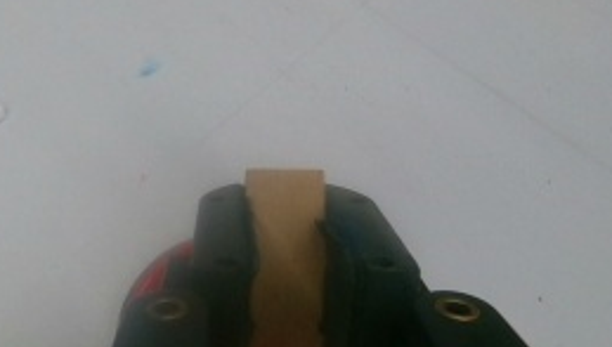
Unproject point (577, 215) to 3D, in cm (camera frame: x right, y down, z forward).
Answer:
(12.3, 2.0, 25.2)

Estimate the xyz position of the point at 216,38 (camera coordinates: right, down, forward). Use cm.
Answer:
(-4.6, -6.7, 26.1)

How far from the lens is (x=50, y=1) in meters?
0.252

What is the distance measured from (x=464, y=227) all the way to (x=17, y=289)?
186mm

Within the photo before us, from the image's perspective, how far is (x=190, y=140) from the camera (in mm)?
227

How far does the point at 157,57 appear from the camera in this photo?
0.247 m

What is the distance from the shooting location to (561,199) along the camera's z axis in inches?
10.02

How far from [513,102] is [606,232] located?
76 mm

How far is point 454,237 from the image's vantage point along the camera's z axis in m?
0.231

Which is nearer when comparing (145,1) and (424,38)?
(145,1)

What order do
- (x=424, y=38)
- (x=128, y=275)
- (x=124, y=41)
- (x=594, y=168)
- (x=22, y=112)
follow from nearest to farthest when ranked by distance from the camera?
(x=128, y=275) < (x=22, y=112) < (x=124, y=41) < (x=594, y=168) < (x=424, y=38)

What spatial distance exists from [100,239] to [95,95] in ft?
0.237

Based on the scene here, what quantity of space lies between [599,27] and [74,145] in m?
0.297

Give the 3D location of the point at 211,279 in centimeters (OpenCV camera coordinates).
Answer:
(-1.5, 1.6, 7.7)

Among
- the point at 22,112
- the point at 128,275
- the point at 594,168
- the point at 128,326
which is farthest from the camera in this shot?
the point at 594,168

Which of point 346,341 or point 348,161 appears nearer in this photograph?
point 346,341

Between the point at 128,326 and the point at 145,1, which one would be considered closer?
the point at 128,326

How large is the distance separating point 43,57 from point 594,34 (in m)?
0.299

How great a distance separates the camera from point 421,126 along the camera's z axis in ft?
0.851

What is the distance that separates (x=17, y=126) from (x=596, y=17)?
322mm

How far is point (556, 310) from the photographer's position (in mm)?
224

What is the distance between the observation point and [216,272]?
7.7 centimetres

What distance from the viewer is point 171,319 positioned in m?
0.068
